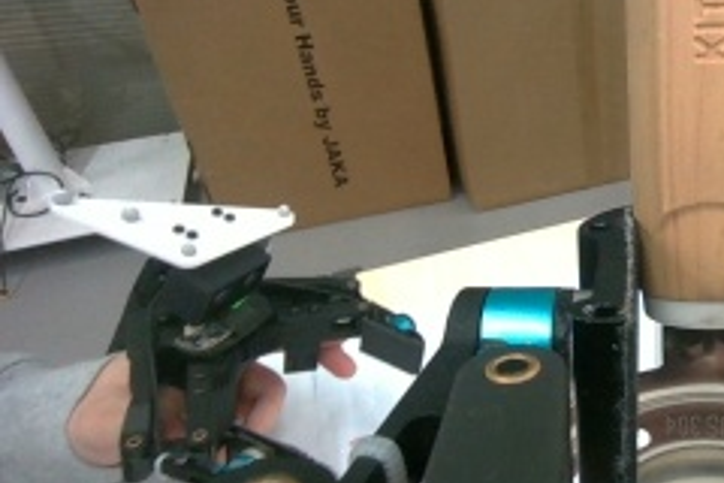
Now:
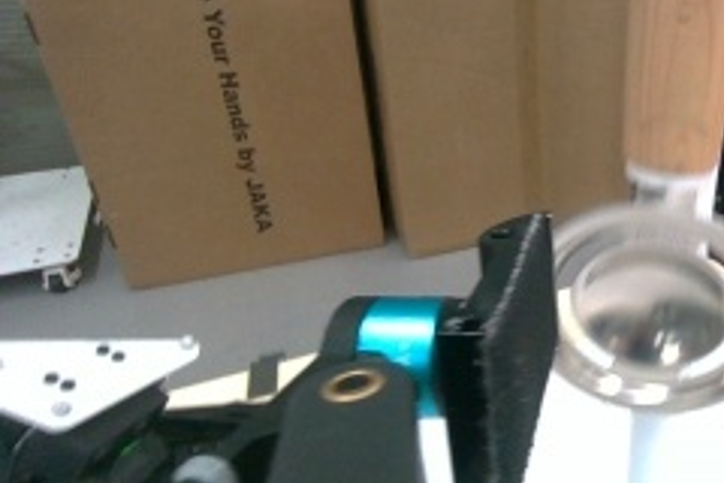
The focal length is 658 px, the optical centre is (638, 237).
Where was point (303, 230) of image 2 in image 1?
[376, 186]
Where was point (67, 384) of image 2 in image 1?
[191, 234]
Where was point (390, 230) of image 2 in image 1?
[457, 185]
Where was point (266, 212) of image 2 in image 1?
[342, 169]
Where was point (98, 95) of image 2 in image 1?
[190, 59]
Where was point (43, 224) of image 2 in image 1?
[150, 184]
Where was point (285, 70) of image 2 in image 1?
[354, 31]
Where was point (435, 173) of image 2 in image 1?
[498, 128]
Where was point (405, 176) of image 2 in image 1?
[469, 131]
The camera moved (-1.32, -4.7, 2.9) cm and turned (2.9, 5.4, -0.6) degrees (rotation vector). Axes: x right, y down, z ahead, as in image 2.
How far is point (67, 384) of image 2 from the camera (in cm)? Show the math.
Same point in image 1: (191, 234)
Lens distortion: small
Without the rotation = (191, 234) rotated by (-2.9, -5.4, 0.6) degrees = (93, 263)
Disparity in y = 263 - 384 = -121 px
Pixels from centre = 263 - 237 = 26 px
Depth = (focal length * move down - pixels from centre * move ahead) / disparity = (658 * (-4.7) - 26 * 2.9) / (-121) = (-3092.6 - 75.4) / (-121) = -3168 / (-121) = 26.2 cm
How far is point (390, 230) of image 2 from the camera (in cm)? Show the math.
Same point in image 1: (457, 185)
Lens distortion: small
Without the rotation = (457, 185) rotated by (-2.9, -5.4, 0.6) degrees = (389, 215)
Disparity in y = 215 - 230 = -15 px
Pixels from centre = 215 - 237 = -22 px
Depth = (focal length * move down - pixels from centre * move ahead) / disparity = (658 * (-4.7) - (-22) * 2.9) / (-15) = (-3092.6 - (-63.8)) / (-15) = -3028.8 / (-15) = 201.9 cm
